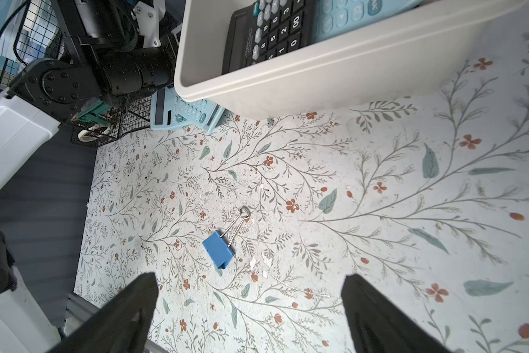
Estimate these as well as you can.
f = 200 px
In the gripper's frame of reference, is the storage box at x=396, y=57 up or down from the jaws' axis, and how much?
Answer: Up: 3.5 inches
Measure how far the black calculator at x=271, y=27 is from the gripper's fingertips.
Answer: 9.9 inches
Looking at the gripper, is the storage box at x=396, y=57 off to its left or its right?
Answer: Right
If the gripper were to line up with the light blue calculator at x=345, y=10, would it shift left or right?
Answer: Right
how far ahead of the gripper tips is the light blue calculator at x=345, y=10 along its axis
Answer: 7.4 inches
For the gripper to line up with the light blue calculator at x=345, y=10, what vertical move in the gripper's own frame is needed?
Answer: Up: 5.1 inches
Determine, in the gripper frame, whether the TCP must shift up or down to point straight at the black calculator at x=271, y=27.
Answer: Up
